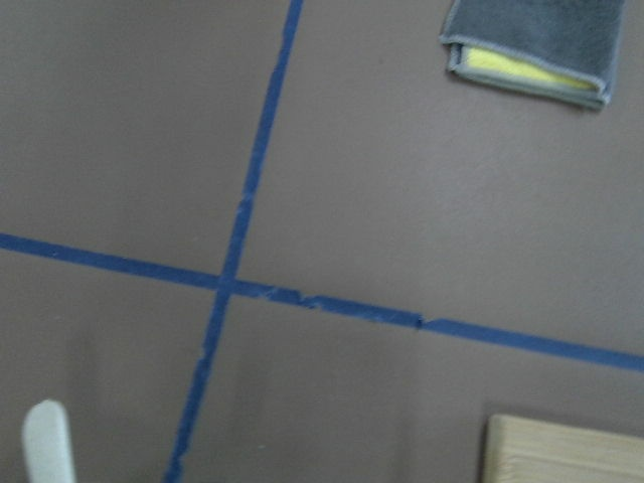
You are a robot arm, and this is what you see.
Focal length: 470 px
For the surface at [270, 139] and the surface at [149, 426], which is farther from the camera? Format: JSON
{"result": "surface at [270, 139]"}
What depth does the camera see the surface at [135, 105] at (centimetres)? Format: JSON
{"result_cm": 33.9}
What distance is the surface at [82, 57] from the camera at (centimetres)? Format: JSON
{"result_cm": 35.0}
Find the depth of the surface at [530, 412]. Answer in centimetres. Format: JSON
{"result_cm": 28.0}
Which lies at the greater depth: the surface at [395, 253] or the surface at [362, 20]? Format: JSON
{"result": "surface at [362, 20]"}
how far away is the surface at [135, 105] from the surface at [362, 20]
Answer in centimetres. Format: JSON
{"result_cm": 18.4}
